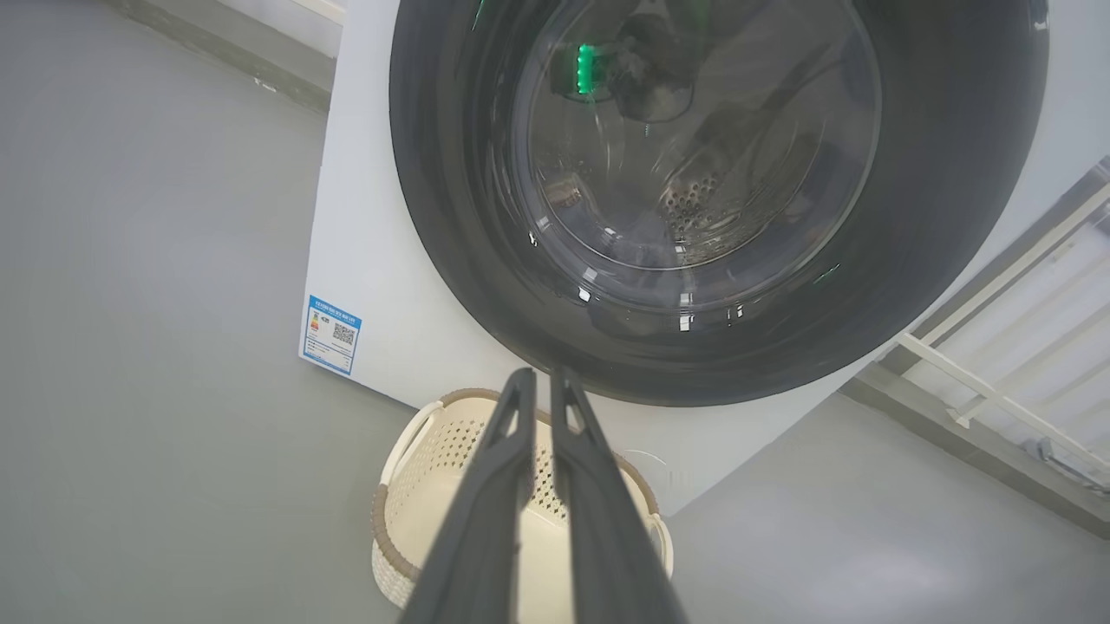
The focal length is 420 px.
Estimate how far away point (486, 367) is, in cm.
52.3
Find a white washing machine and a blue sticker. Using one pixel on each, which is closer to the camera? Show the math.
White washing machine: at (664, 193), depth ≈ 38.6 cm
Blue sticker: at (333, 326), depth ≈ 52.8 cm
Compare the depths: 38.6 < 52.8
Answer: white washing machine
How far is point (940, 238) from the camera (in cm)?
32.4
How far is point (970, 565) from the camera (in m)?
1.010
